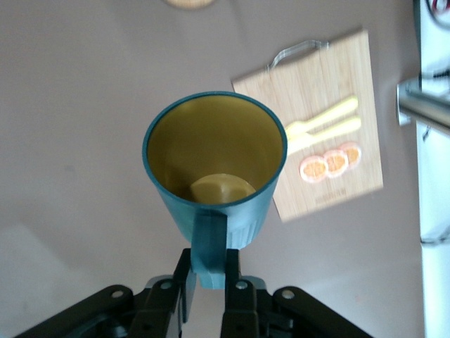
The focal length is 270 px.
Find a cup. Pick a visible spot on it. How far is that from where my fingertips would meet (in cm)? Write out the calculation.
Where the fingertips would meet: at (210, 275), depth: about 16.4 cm
Cup: at (214, 177), depth: about 24.0 cm
Ahead = object depth - fingertip depth = 24.0 - 16.4 = 7.6 cm
Right of the fingertips: about -0.1 cm
Down from the fingertips: about -5.8 cm
Straight-line distance = sqrt(ahead^2 + right^2 + down^2) = sqrt(7.6^2 + (-0.1)^2 + (-5.8)^2) = 9.6 cm
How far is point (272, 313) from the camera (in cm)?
10.7
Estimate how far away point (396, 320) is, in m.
0.90
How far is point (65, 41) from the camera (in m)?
0.43
